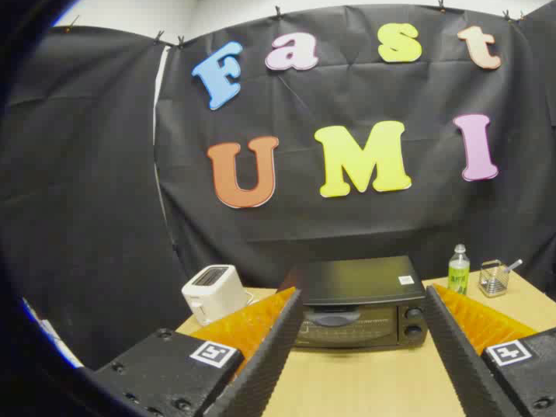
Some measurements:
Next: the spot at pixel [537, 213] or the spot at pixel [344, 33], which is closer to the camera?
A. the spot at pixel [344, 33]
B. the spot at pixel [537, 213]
B. the spot at pixel [537, 213]
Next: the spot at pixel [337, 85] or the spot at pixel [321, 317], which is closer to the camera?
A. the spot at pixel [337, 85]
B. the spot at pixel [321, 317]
B. the spot at pixel [321, 317]
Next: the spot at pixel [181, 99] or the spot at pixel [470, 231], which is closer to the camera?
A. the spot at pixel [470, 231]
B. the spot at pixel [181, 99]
A. the spot at pixel [470, 231]
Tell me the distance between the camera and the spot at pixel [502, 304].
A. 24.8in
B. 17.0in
B. 17.0in
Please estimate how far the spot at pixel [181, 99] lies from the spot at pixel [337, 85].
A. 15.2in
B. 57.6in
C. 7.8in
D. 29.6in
D. 29.6in
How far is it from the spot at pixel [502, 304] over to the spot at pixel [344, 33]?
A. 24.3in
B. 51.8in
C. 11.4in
B. 51.8in
